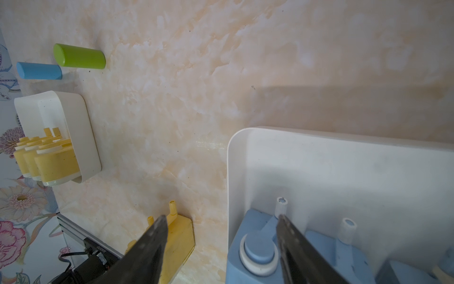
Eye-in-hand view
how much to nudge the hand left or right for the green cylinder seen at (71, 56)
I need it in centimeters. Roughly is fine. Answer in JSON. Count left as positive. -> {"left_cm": 23}
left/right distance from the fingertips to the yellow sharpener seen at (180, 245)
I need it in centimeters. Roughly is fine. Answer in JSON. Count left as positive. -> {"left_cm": 7}
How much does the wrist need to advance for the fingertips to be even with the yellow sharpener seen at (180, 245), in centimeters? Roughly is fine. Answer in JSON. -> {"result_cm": 9}
